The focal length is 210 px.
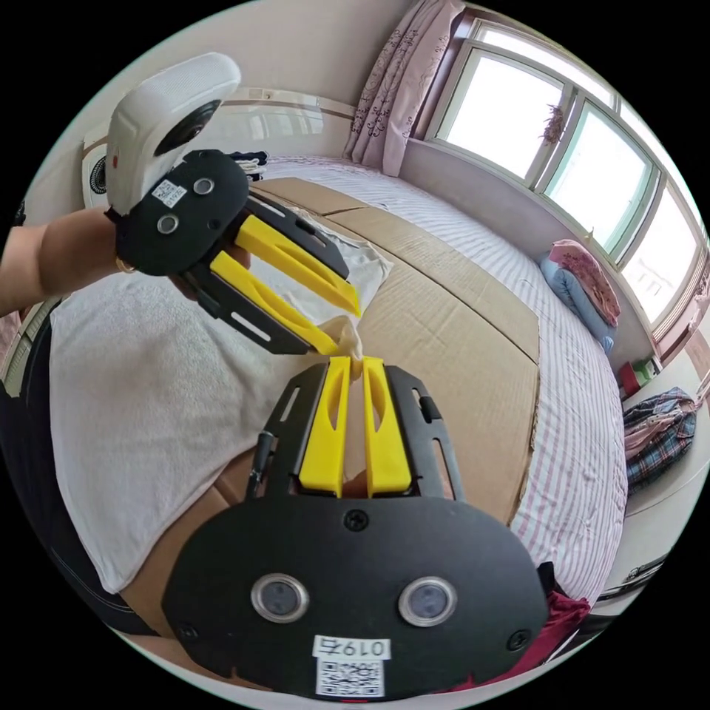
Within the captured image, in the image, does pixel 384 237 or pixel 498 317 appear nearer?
pixel 498 317

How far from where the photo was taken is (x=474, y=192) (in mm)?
1437

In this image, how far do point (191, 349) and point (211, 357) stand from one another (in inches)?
1.70

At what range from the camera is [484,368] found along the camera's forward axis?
378 millimetres

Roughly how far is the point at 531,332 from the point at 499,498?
0.555 meters

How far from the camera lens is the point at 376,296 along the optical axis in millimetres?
420

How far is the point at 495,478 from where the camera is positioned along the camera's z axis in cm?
25.2

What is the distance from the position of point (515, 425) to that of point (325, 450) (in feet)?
1.345

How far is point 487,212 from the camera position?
147.7 centimetres

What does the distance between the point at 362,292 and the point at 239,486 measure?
0.370 m

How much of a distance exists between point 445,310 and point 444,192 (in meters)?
2.142

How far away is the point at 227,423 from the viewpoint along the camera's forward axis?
220mm

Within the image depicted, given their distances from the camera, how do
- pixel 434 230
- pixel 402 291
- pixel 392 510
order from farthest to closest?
1. pixel 434 230
2. pixel 402 291
3. pixel 392 510

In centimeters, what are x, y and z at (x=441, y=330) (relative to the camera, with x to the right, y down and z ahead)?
(18.1, -7.2, 41.1)

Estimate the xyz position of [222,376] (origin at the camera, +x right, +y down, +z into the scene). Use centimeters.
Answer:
(-18.4, 1.6, 25.1)

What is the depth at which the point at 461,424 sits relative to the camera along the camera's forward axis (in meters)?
0.297

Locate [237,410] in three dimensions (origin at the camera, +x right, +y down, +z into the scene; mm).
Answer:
(-148, 58, 231)

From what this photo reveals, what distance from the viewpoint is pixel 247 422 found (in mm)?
226

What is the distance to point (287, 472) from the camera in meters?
0.062

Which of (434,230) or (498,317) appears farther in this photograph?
(434,230)

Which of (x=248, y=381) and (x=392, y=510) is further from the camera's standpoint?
(x=248, y=381)

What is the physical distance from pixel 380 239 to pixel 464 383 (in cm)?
51.1

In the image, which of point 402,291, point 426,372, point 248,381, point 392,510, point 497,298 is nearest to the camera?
point 392,510
